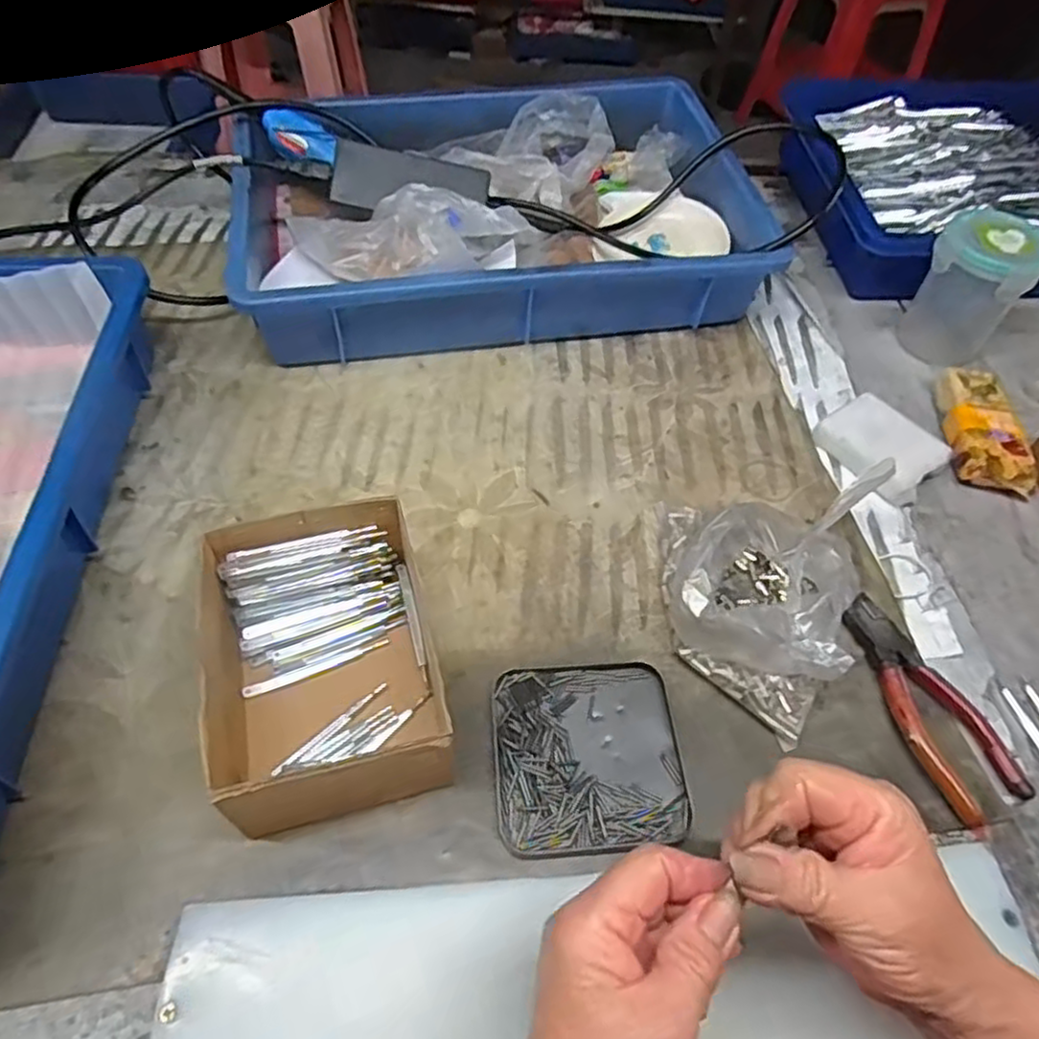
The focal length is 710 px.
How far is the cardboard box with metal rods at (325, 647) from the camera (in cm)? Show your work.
Opposite edges: (330, 506), (330, 820)
Actual size across the view ≈ 17.1 cm
Apparent size = 820 - 506 = 314 px
Distance = focal length · actual size / apparent size = 710 · 17.1 / 314 = 38.7 cm
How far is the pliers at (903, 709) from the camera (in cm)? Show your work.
Opposite edges: (867, 597), (1010, 795)
Actual size across the view ≈ 14.3 cm
Apparent size = √((1010 - 867)² + (795 - 597)²) = 244 px
Distance = focal length · actual size / apparent size = 710 · 14.3 / 244 = 41.6 cm
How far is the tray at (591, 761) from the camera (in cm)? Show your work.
Opposite edges: (493, 761), (681, 761)
Actual size across the view ≈ 10.5 cm
Apparent size = 681 - 493 = 188 px
Distance = focal length · actual size / apparent size = 710 · 10.5 / 188 = 39.7 cm
